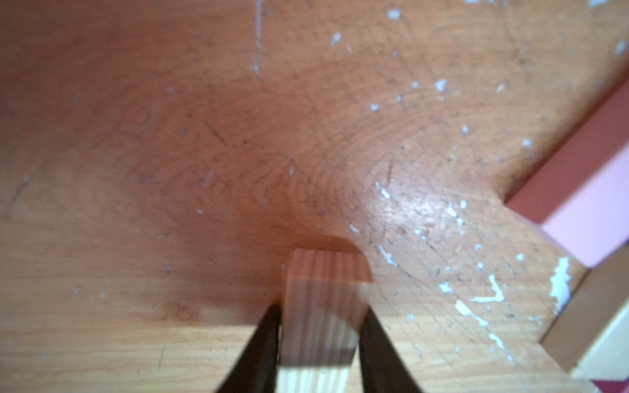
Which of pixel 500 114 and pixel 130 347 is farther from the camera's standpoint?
pixel 130 347

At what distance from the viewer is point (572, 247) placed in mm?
69

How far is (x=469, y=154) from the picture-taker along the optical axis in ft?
0.229

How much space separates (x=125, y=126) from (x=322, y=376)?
10.3 cm

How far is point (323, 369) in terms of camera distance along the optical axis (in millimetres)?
83

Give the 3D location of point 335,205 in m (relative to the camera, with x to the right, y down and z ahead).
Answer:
(0.006, 0.005, 0.075)

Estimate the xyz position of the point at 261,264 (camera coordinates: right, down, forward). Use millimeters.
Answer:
(-21, 26, 82)

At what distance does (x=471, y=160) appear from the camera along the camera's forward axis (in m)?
0.071

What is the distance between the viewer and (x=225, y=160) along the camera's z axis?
6.7cm

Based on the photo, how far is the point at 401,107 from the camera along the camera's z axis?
6.4 cm

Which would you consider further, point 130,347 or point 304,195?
point 130,347

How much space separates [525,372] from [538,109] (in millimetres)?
130

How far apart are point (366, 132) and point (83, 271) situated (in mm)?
109

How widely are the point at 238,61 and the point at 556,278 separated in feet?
0.467

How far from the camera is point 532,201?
0.072 m

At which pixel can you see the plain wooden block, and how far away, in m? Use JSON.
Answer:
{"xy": [325, 278], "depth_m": 0.071}

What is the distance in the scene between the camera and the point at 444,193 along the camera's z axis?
7.4cm

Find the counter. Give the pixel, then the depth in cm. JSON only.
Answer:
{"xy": [170, 170], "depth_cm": 6.7}
